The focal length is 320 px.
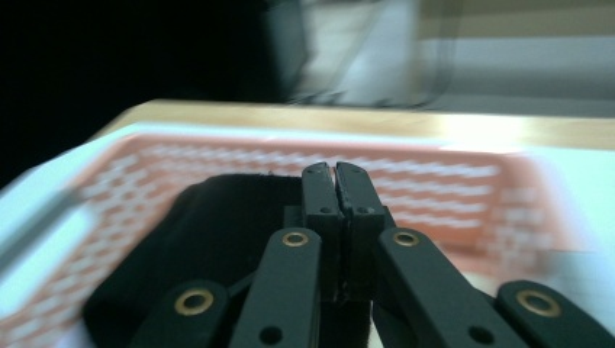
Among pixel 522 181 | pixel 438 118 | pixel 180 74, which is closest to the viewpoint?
pixel 522 181

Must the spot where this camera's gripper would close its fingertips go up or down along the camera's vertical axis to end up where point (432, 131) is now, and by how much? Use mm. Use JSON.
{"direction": "up", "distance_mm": 54}

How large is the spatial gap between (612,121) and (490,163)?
0.257 m

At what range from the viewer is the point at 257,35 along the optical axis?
1.326 meters

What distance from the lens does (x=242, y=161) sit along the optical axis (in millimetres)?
236

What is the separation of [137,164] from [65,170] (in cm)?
19.8

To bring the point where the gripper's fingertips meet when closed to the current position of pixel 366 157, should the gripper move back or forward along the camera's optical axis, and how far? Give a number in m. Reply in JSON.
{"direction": "forward", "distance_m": 0.089}

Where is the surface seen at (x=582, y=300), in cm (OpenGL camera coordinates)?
(9.9, -4.6, -11.3)

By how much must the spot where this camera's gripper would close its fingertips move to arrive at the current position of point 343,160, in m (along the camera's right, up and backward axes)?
(0.015, 0.015, -0.095)

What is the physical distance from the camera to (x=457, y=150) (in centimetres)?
18.2

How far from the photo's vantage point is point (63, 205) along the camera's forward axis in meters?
0.208

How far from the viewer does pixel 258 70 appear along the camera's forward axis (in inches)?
56.32

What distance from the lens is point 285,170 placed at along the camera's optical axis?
0.229m

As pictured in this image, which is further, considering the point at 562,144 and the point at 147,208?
the point at 562,144

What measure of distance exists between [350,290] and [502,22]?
1.429 metres

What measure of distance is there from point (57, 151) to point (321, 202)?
1309 millimetres

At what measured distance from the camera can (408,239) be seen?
72 millimetres

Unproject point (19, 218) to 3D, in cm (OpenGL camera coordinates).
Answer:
(-30.3, -4.7, -33.0)

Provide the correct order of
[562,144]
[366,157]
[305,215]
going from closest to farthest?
[305,215], [366,157], [562,144]

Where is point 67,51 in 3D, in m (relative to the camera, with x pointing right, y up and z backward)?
(-0.816, 0.416, -1.065)

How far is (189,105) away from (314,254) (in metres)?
0.474

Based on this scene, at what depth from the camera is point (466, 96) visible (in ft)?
5.186

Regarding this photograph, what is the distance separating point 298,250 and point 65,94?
1.336m

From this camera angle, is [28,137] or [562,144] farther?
[28,137]

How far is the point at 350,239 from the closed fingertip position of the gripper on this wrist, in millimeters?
34

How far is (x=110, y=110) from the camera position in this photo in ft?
4.086

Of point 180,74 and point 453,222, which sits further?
point 180,74
